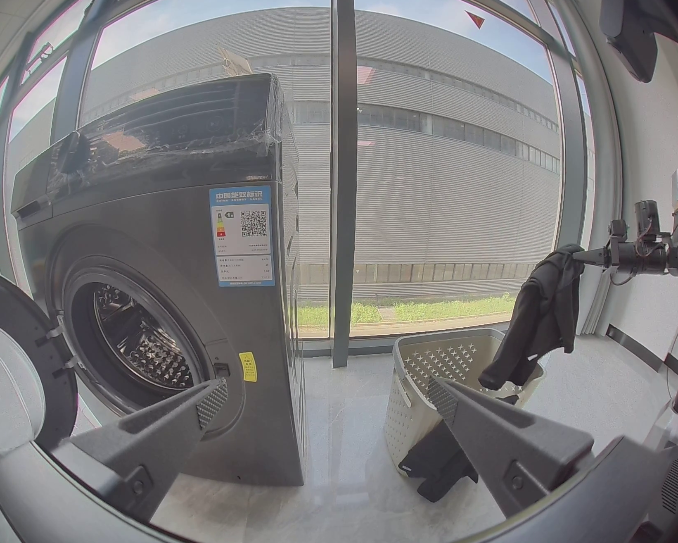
Need the closer of the drum at (138, 341) and point (449, 320) to the camera. drum at (138, 341)
How far back from the lens is point (239, 149), in centimeters? A rough figure will do. Leave out the unit. 18
how far is the drum at (138, 341) from point (318, 307) in real life
I need it in centimeters. A rough figure will do. Leave out the unit. 70
I want to know how far point (148, 370) is from the camera. I need it in centimeters. A rough figure will do. Leave out the unit. 38
Check whether the distance from the camera to point (472, 288) is below 50 centimeters. no
Please tell me the depth of point (318, 307) as seen from the camera. I need it in centimeters. A rough figure will do. Leave out the unit. 96
Is point (247, 289) at less than 17 centimeters from the camera? no
Give me the range from the camera to point (178, 266). I need it in centimeters. A rough figure will do. Leave out the unit. 21
